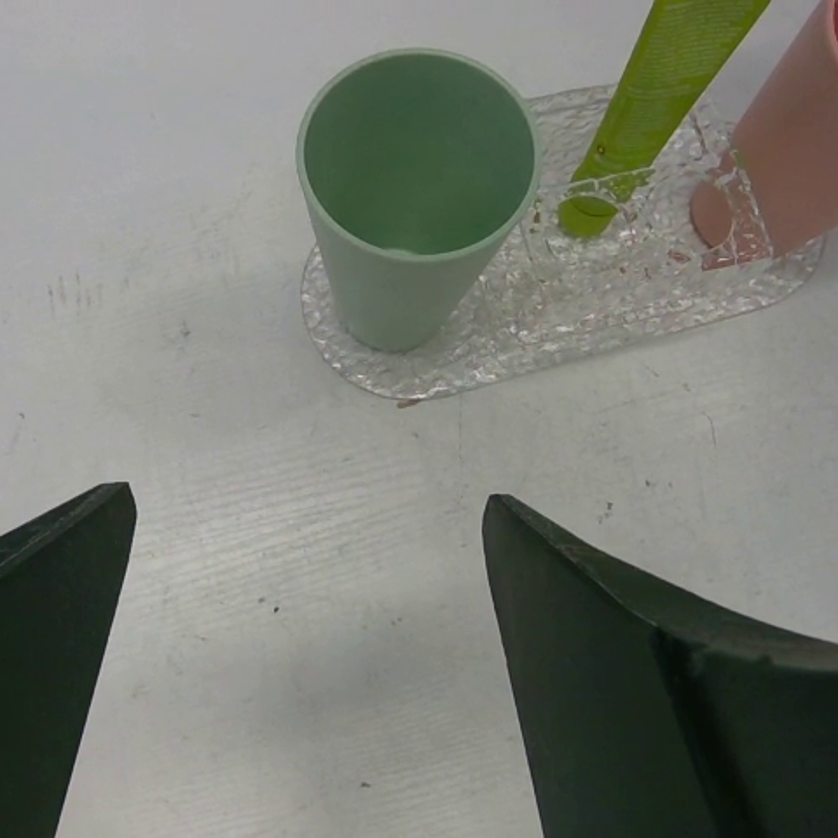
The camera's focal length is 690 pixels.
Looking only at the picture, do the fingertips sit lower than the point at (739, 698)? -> no
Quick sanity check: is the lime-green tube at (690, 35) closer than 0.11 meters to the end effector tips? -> no
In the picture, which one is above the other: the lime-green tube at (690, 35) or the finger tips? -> the lime-green tube at (690, 35)
